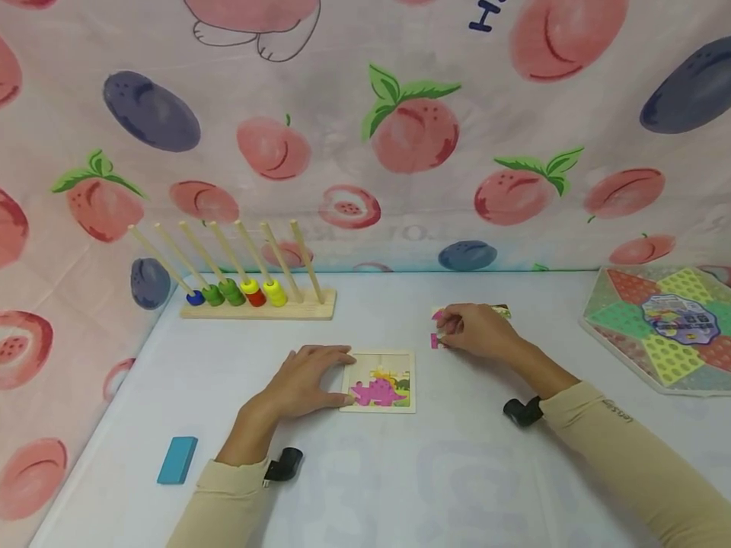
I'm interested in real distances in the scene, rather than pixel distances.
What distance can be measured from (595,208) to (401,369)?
15.52 inches

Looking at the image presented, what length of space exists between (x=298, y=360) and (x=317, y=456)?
141 millimetres

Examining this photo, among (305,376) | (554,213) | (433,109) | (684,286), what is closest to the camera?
(433,109)

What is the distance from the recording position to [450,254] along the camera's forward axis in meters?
0.643

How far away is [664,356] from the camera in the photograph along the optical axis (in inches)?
20.46

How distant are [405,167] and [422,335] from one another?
0.974 feet

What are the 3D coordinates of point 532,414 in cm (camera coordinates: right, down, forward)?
(21.2, 19.7, 45.4)

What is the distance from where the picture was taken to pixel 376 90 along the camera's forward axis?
0.404 meters

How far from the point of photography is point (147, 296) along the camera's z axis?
650 mm

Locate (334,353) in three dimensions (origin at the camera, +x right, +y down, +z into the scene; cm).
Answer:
(-4.5, 13.2, 55.0)

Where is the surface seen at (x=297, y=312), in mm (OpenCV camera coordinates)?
(-119, 77, 651)

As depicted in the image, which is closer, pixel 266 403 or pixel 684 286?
pixel 266 403

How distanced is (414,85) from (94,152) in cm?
44.0

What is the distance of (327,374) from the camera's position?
0.569m

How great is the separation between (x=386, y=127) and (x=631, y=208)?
0.389m

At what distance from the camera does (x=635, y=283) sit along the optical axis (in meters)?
0.615

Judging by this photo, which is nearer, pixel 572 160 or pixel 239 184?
pixel 572 160

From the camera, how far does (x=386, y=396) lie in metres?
0.534

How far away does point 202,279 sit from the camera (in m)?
0.643

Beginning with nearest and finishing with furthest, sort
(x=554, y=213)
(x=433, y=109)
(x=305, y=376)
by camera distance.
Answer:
1. (x=433, y=109)
2. (x=305, y=376)
3. (x=554, y=213)

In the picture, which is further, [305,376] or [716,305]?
[716,305]

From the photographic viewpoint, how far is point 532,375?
44.8cm

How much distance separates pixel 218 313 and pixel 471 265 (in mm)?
471
